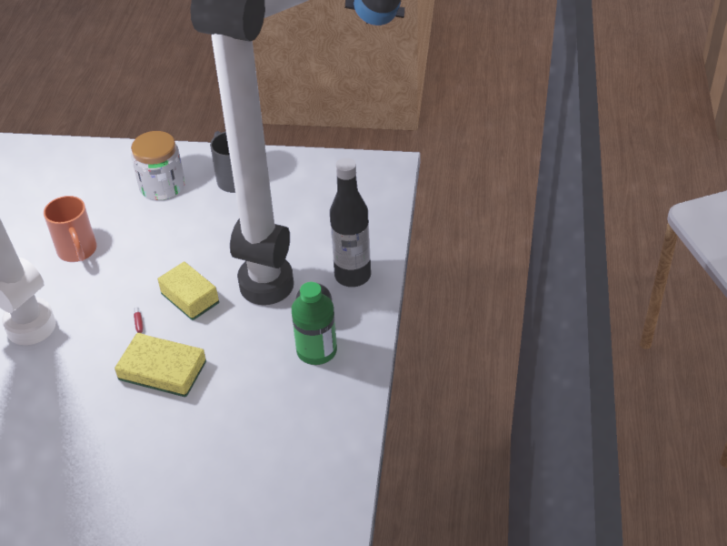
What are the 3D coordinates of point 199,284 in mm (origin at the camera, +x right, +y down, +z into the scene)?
(-258, 18, 1669)

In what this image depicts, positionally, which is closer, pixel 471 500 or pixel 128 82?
pixel 471 500

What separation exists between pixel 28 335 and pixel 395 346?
0.562m

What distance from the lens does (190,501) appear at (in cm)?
143.7

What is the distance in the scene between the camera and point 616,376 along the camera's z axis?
8.692 feet

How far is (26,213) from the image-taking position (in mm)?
1858

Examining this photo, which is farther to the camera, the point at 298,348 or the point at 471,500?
the point at 471,500

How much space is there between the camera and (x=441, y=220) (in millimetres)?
3068

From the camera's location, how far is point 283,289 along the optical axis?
1.673 m

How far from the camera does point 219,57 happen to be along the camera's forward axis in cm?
138.1

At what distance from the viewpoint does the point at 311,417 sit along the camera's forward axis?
5.013ft

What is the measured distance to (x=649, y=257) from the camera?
9.620 ft

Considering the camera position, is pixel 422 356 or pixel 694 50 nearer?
pixel 422 356

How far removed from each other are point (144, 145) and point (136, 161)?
0.102 feet

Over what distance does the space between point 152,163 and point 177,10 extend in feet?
7.432

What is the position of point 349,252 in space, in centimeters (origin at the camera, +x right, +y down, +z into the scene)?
(-2.2, -3.2, 164.9)

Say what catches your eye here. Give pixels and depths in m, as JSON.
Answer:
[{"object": "sponge", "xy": [188, 290], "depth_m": 1.660}, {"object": "mug", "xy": [70, 228], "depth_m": 1.711}]

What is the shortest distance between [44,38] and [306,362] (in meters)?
2.641
